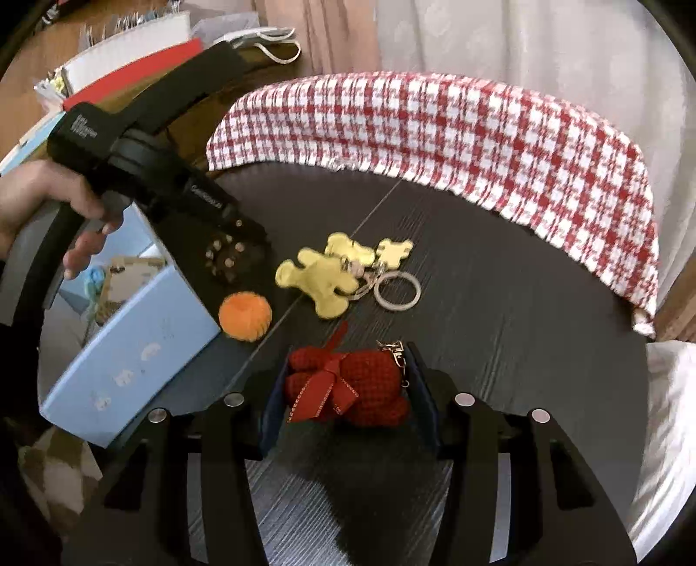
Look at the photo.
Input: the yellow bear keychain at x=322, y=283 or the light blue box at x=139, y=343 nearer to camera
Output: The light blue box
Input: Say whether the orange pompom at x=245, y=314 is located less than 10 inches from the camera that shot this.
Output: Yes
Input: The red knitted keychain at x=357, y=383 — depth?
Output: 9.5 centimeters
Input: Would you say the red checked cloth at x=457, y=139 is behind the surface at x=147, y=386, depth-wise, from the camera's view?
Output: Yes
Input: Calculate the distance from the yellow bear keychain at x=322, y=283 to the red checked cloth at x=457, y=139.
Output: 21.3 centimeters
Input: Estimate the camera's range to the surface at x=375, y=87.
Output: 24.4 centimeters
